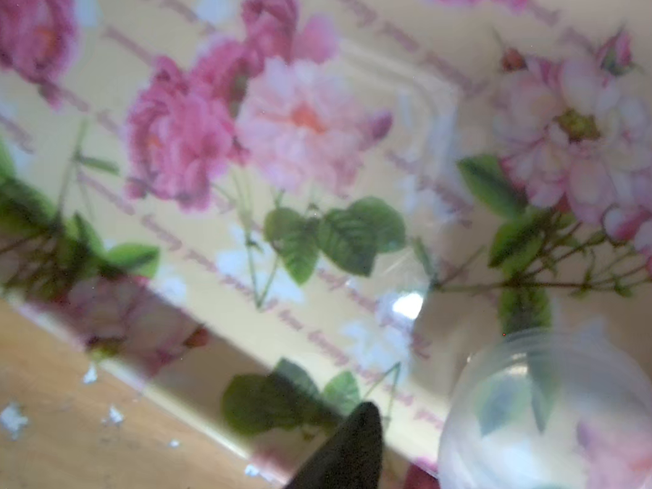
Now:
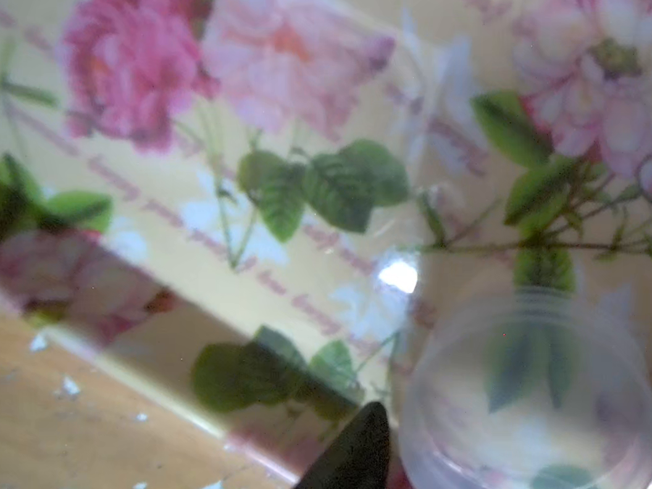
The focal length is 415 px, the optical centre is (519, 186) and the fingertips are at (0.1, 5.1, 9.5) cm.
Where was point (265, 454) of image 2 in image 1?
[282, 473]
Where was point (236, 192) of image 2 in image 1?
[262, 243]
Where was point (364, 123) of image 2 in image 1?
[368, 183]
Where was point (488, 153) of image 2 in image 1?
[473, 206]
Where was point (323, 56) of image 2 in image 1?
[334, 129]
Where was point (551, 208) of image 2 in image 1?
[528, 253]
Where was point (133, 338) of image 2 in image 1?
[174, 369]
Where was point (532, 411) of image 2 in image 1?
[519, 436]
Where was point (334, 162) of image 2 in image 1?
[344, 216]
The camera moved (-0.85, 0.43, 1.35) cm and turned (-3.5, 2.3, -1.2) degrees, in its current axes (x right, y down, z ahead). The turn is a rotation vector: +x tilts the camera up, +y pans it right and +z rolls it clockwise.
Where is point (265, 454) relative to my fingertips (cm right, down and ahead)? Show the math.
Same point in image 1: (282, 473)
Lens distortion: small, but non-square pixels can throw off triangulation
Depth by eye ≈ 8.9 cm
Right of the camera ≈ -5.5 cm
Down from the camera ≈ 5.4 cm
From the fingertips = (right, down, depth) - fingertips = (-5.5, 5.4, 8.9) - (0.1, 5.1, 9.5) = (-5.6, 0.3, -0.6) cm
Between the fingers? no
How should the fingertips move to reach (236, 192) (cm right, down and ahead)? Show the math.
Same point in image 1: (262, 243)
Lens distortion: small, but non-square pixels can throw off triangulation
Depth by eye ≈ 8.9 cm
Right of the camera = (x - centre x) × depth / focal length = (236 - 519) × 8.9 / 415 = -6.1 cm
Down from the camera = (y - centre y) × depth / focal length = (192 - 186) × 8.9 / 415 = 0.1 cm
From the fingertips = (right, down, depth) - fingertips = (-6.1, 0.1, 8.9) - (0.1, 5.1, 9.5) = (-6.2, -5.0, -0.6) cm
Between the fingers? no
